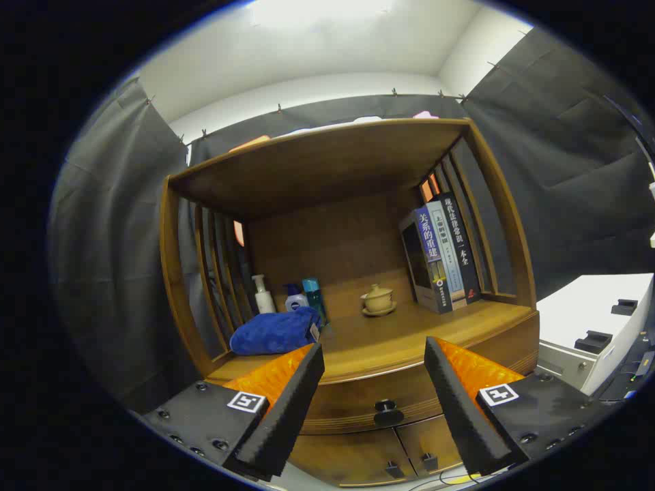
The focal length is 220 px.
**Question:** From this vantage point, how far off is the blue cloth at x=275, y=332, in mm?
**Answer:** 378 millimetres

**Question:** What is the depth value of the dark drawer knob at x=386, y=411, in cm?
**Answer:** 20.4 centimetres

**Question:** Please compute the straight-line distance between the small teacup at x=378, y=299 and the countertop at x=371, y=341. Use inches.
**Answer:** 6.7 inches

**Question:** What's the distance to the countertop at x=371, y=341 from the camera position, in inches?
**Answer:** 13.8 inches

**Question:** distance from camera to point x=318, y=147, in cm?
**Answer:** 35.4 centimetres

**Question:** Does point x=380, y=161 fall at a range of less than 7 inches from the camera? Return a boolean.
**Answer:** false

